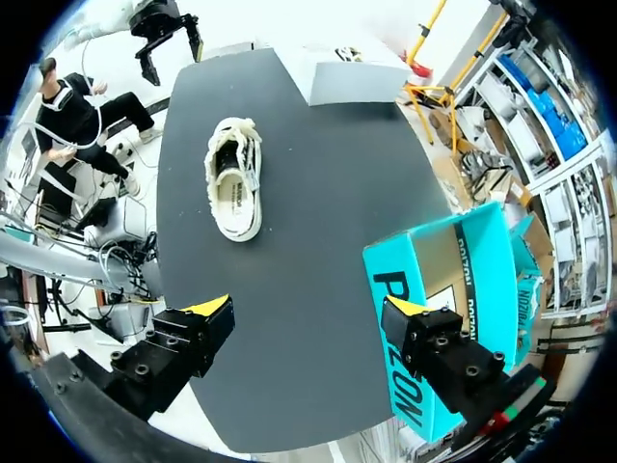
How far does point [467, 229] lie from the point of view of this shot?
About 38.2 centimetres from the camera.

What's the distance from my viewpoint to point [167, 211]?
34.5 centimetres from the camera.

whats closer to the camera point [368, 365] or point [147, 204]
Point [368, 365], by the look of it.

